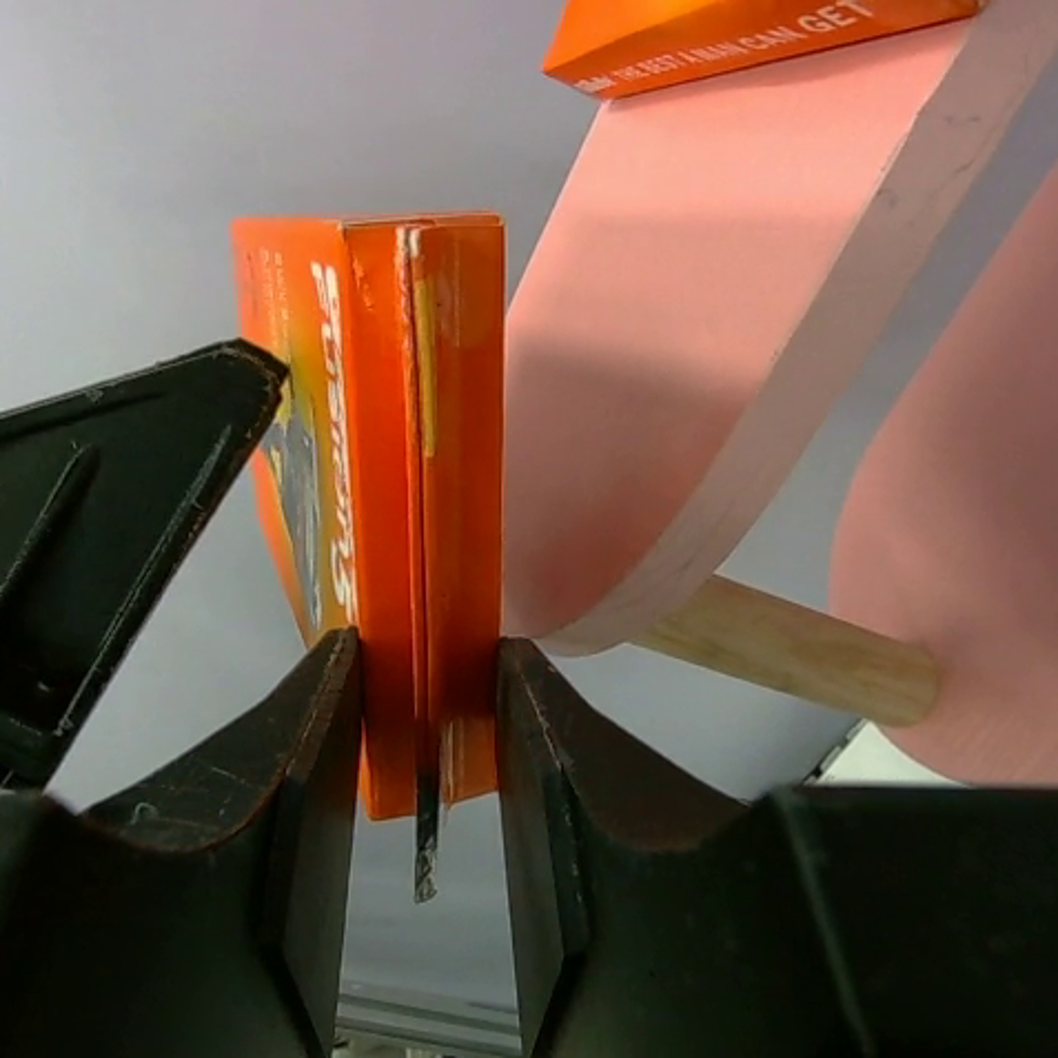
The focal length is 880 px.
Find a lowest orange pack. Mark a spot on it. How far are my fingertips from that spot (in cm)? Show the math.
Where the fingertips would meet: at (415, 639), depth ~ 14.9 cm
Lowest orange pack: at (380, 311), depth ~ 10.6 cm
Forward = object depth - fingertip depth = 10.6 - 14.9 = -4.3 cm
Right of the fingertips ~ -0.3 cm
Down from the fingertips ~ -4.5 cm
Total distance = sqrt(forward**2 + right**2 + down**2) = sqrt((-4.3)**2 + (-0.3)**2 + (-4.5)**2) = 6.2 cm
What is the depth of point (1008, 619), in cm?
27.8
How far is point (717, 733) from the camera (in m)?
0.607
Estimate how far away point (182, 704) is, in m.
0.562
